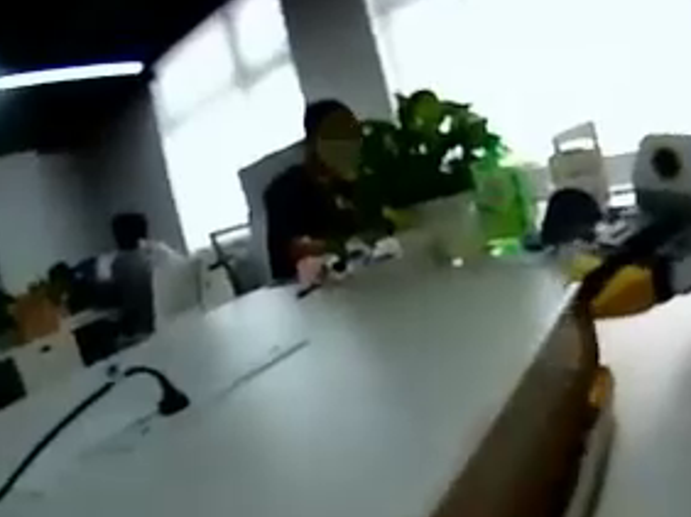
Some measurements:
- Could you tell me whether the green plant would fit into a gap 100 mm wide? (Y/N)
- N
